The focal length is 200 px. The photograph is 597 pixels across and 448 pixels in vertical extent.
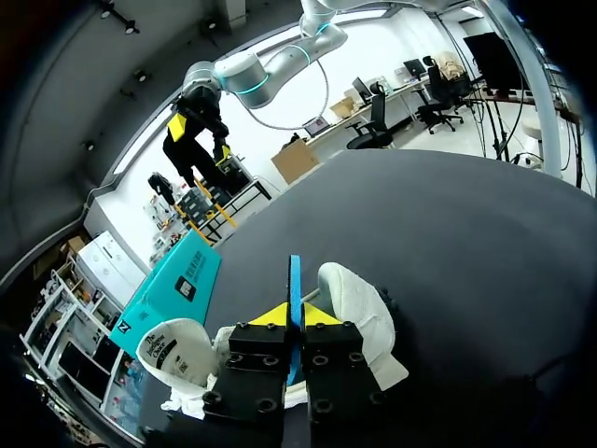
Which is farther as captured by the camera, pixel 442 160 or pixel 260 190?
pixel 260 190

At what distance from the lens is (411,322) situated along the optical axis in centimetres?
15.5

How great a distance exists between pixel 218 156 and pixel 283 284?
0.252 metres

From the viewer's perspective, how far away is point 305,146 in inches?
84.86

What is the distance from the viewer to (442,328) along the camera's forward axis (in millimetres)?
127

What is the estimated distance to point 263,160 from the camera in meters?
2.920

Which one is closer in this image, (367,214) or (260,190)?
(367,214)

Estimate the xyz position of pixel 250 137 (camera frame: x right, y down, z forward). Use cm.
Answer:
(-71.6, -141.4, 276.8)

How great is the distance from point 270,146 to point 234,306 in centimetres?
289.6

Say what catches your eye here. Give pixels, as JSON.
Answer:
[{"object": "blue insole", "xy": [295, 275]}]

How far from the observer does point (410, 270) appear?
0.667 ft

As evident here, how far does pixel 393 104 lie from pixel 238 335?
425.1cm

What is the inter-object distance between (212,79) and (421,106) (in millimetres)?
3149

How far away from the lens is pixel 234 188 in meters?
2.564

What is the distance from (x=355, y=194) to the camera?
44.2 cm

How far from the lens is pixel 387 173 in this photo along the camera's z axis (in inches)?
16.84

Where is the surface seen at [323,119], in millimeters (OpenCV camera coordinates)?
(407, -1685, 2672)
